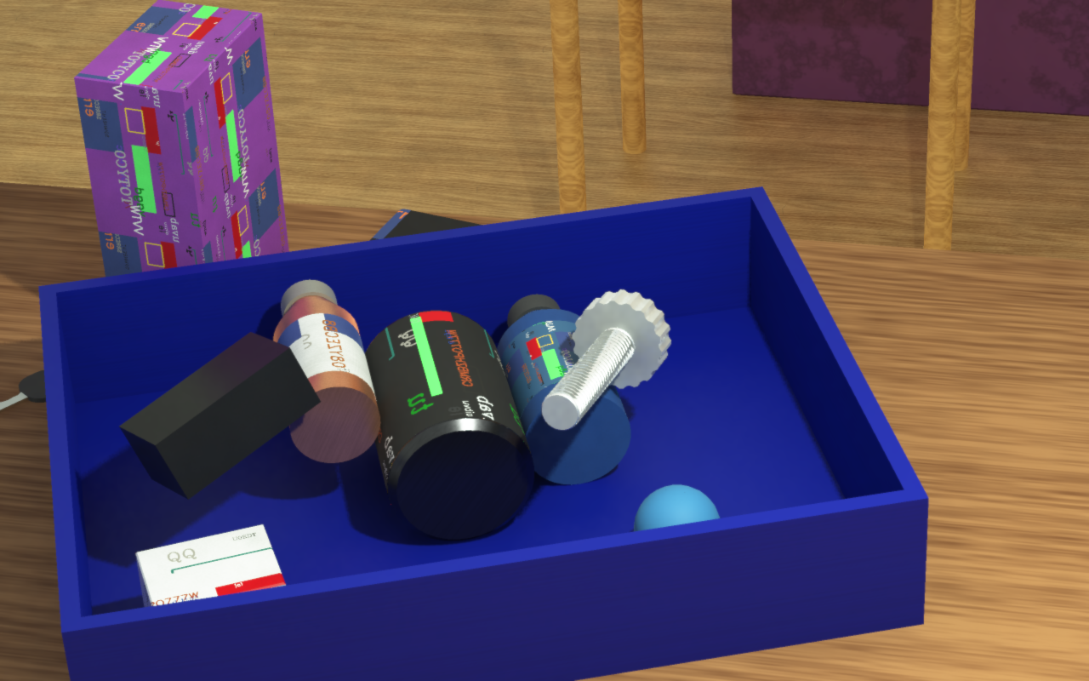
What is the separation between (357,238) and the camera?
161.3 cm

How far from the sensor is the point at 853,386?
1324 mm

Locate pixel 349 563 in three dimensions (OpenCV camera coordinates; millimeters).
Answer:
(-98, 111, 1342)

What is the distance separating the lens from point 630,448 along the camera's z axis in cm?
141.4

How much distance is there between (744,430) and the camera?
56.00 inches

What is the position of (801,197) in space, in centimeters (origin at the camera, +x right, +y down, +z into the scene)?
(29.6, -16.5, 309.2)

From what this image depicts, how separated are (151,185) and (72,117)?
1.93m

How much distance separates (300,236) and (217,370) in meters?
0.31

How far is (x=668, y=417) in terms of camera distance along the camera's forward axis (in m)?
1.44

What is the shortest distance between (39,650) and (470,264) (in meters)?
0.33

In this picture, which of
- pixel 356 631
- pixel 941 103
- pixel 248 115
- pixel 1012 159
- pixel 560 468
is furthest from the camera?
pixel 1012 159

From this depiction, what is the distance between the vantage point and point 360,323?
1.48m

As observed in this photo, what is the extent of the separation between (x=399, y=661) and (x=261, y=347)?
0.18 meters

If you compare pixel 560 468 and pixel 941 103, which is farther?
pixel 941 103

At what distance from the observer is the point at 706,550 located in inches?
48.68

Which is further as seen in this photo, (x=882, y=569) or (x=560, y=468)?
(x=560, y=468)

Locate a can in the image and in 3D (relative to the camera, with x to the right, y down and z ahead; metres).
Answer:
[447, 427], at (-0.047, 0.043, 1.312)

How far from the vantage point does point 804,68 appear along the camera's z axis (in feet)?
10.71

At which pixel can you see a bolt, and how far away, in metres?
[608, 354], 1.334 metres
